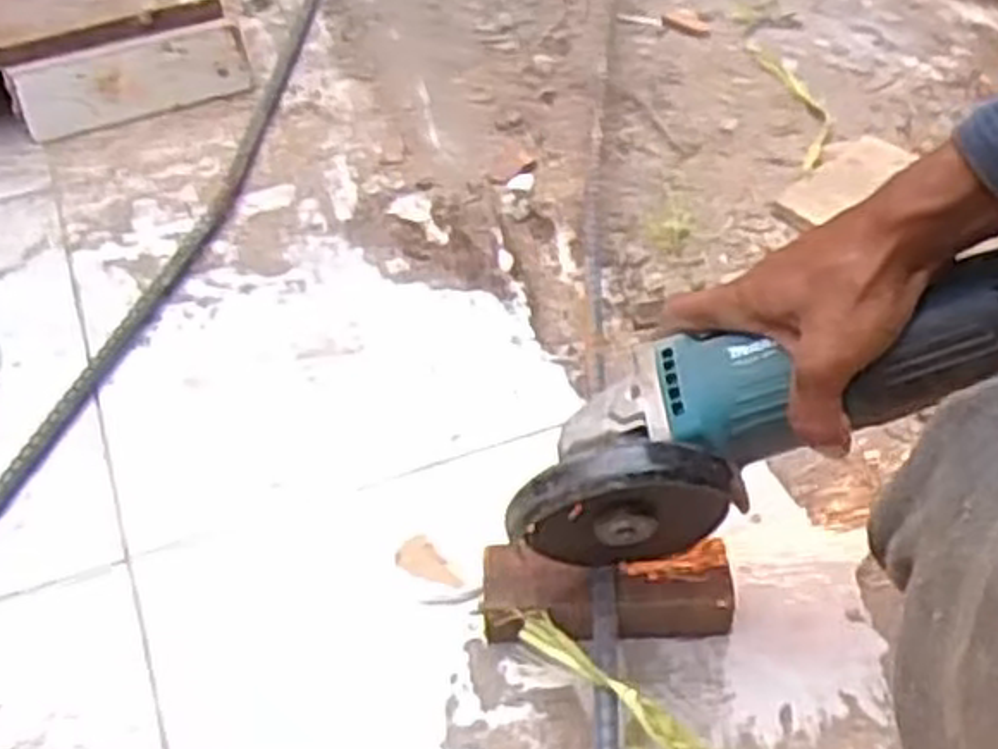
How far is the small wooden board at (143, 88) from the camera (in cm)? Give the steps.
Opposite edges: (13, 109), (247, 50)
Real size ≈ 20.0 cm
Size in pixels = √((247 - 13)² + (109 - 50)²) = 241 px
Focal length ≈ 1170 px
Distance from the camera = focal length · real size / size in pixels = 1170 · 20.0 / 241 = 97.1 cm
